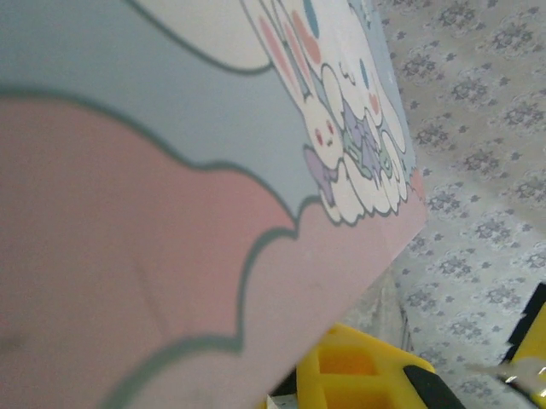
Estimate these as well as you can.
<question>I want to know how far the point at (x=501, y=267) is from the camera. (in cm)</question>
<answer>55.3 cm.</answer>
<question>Depth-wise, which is further back, the point at (x=450, y=325) or the point at (x=491, y=134)?</question>
<answer>The point at (x=450, y=325).</answer>
<question>The point at (x=435, y=13) and the point at (x=437, y=368): how much farther off is the second one? (in cm)</question>
<answer>10.3 cm.</answer>
<question>Estimate the distance between the camera and the point at (x=449, y=31). (in cm)</question>
<answer>52.2 cm.</answer>
<question>In this picture, how far from the camera is the point at (x=424, y=120)? (in cm)</question>
<answer>56.0 cm.</answer>
